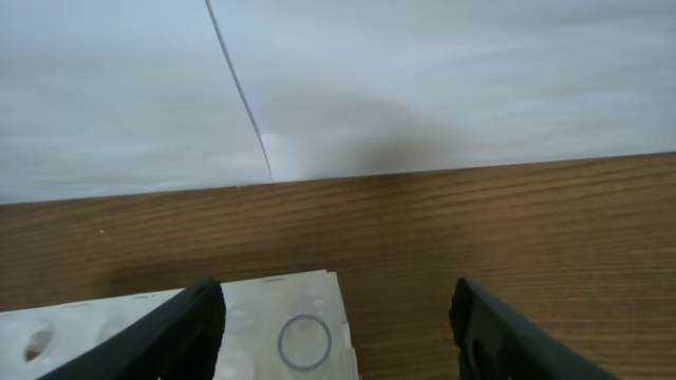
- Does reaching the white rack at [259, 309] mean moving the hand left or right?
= left
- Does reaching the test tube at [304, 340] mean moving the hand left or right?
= left
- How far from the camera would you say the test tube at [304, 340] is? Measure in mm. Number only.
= 147
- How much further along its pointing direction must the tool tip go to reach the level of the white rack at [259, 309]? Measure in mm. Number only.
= 38
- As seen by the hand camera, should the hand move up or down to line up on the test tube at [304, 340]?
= down
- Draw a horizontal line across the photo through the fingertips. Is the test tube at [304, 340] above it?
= no
